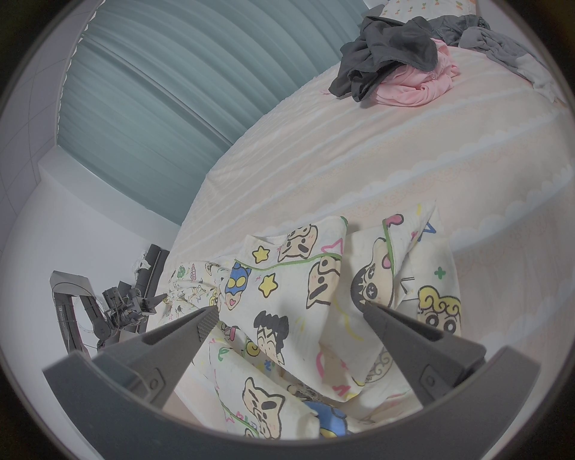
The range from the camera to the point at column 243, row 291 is 16.6 centimetres.
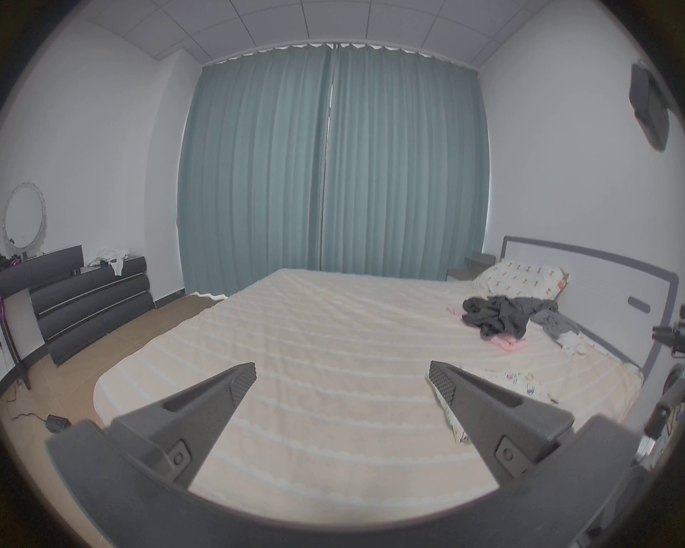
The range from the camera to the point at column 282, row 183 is 153.5 centimetres.
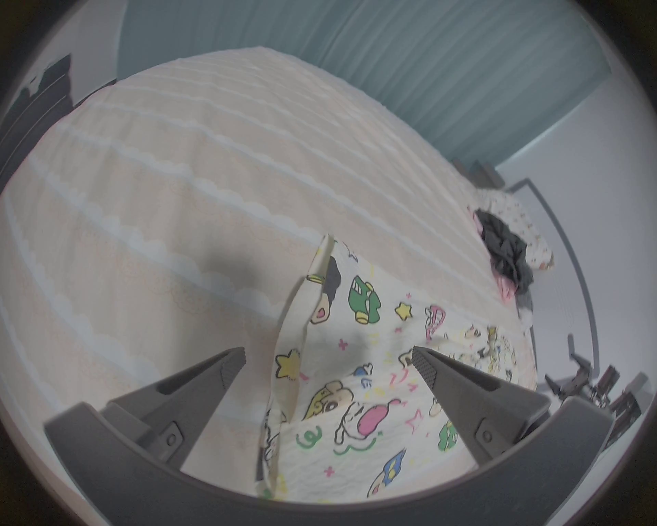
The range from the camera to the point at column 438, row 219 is 36.4 centimetres.
